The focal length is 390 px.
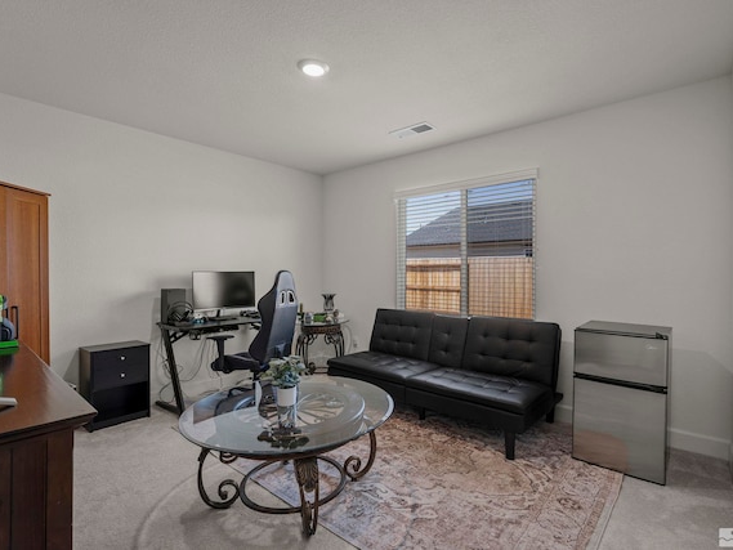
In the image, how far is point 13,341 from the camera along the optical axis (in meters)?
2.17

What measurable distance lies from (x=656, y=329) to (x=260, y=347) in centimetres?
288

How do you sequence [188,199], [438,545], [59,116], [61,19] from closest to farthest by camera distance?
[438,545]
[61,19]
[59,116]
[188,199]

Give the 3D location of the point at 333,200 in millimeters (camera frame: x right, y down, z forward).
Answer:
(-445, -1013, 5356)

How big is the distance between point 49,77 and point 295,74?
1.72m

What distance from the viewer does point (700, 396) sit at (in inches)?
106

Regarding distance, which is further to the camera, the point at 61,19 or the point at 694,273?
the point at 694,273

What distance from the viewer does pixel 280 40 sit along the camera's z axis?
2322 mm

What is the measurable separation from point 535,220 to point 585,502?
2.25 metres

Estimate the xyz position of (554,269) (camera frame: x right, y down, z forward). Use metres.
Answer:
(1.65, -0.05, 3.37)

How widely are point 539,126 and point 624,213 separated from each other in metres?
1.07

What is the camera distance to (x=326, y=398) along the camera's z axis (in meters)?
2.52

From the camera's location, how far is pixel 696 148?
8.77ft

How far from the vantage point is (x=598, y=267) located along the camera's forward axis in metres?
3.12

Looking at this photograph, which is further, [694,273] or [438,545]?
[694,273]

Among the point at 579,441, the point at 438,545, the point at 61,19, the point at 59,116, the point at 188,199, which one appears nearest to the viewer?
the point at 438,545

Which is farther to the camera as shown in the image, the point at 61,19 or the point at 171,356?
the point at 171,356

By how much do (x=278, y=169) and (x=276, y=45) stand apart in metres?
2.67

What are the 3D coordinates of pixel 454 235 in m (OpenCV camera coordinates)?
(0.93, -0.42, 4.12)

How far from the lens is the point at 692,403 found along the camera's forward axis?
2712mm

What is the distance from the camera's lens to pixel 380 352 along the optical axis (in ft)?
13.6

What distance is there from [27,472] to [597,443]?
9.45 feet

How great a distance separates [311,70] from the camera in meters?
2.62
